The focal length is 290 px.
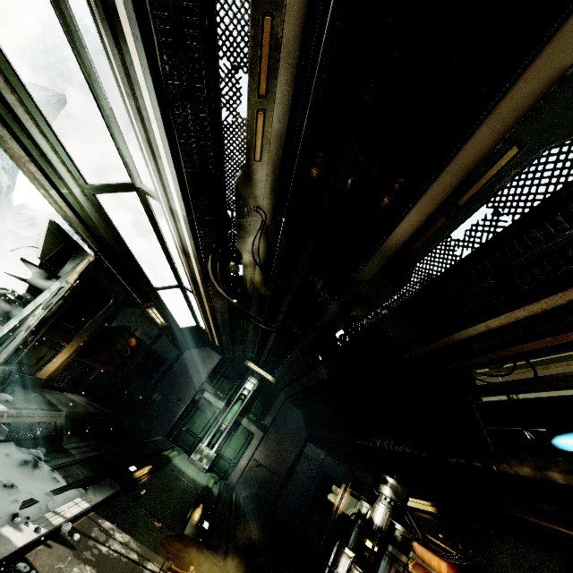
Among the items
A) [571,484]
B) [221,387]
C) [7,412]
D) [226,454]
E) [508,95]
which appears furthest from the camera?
[221,387]

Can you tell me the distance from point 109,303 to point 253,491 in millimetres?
9927

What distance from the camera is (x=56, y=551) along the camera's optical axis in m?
3.36

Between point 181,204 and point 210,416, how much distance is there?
11.3 meters

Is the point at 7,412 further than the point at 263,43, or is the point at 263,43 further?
the point at 7,412

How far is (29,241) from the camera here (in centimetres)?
2264

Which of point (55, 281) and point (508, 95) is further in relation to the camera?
point (55, 281)

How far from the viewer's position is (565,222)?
182 centimetres

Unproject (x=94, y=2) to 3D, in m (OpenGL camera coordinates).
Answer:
(-1.49, 2.21, -2.22)

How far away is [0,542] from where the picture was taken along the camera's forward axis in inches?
116

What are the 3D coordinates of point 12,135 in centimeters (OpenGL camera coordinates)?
(-313, 173, -328)

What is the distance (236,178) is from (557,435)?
4803 mm

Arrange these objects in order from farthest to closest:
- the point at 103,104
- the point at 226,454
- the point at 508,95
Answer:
the point at 226,454 > the point at 103,104 > the point at 508,95

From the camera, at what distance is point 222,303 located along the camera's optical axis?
24.6 feet

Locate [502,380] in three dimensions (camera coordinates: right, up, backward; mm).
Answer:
(3054, -1322, -4047)

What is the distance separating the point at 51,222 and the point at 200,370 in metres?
9.64

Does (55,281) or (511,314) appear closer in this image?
(511,314)

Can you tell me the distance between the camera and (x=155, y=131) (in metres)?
3.06

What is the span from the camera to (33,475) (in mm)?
4227

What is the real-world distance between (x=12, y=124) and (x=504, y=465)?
6753mm

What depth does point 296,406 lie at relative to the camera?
1285 centimetres

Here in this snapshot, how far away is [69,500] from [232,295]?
460 centimetres

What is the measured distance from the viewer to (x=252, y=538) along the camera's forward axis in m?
7.48
